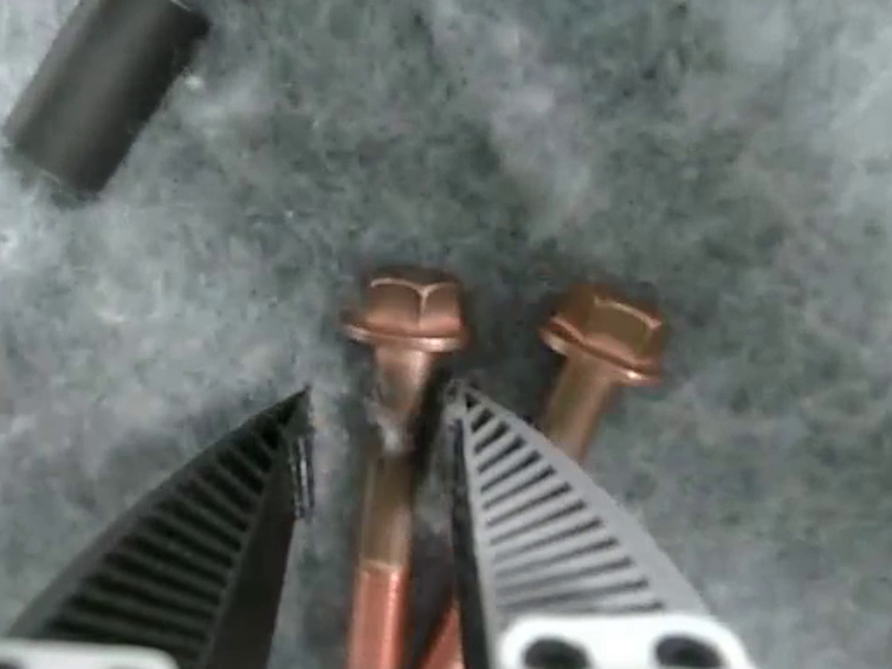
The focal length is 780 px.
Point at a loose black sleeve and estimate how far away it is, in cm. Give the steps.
Position in the image: (106, 70)
Edges: (51, 45), (156, 110)
Apparent size = sqrt((156 - 51)**2 + (110 - 45)**2) = 123 px
Real size ~ 1.9 cm
Depth = focal length * real size / apparent size = 780 * 1.9 / 123 = 12.0 cm
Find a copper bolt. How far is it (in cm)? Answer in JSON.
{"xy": [390, 531], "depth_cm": 12.2}
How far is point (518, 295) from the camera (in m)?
0.121
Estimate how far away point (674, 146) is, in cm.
11.4
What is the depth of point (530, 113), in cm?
11.8
